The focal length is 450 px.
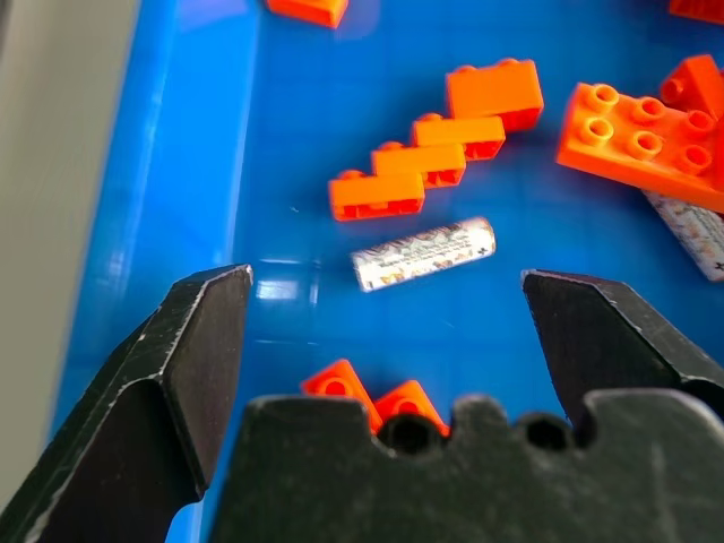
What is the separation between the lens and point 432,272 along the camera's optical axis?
15.4 cm

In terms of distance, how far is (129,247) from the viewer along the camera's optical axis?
96 mm

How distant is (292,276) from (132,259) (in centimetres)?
6.3

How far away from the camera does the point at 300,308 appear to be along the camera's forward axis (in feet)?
0.494

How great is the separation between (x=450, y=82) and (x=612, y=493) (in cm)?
14.5

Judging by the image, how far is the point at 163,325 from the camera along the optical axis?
66 millimetres

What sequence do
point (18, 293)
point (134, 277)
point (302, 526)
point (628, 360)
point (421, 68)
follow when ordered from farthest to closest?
point (421, 68)
point (18, 293)
point (134, 277)
point (628, 360)
point (302, 526)

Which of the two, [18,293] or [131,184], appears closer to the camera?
[131,184]

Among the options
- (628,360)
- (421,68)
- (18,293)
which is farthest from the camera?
(421,68)

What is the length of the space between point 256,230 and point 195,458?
10.2 centimetres

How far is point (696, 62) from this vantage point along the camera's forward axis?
156mm

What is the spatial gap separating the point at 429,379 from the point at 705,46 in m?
0.173

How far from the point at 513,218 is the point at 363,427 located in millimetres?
126

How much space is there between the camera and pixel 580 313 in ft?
0.257

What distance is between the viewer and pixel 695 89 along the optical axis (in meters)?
0.154

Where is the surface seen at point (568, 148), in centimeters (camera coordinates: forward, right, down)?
(14.4, 6.9, -4.0)

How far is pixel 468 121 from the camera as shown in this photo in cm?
15.3

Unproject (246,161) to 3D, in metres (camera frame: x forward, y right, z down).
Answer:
(0.164, -0.041, -0.040)

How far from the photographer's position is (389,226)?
6.24 inches

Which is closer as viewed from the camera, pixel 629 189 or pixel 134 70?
pixel 134 70

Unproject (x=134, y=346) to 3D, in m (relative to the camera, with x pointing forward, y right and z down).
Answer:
(0.062, -0.031, 0.011)

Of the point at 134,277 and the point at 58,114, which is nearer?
the point at 134,277

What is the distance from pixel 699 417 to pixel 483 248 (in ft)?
0.323
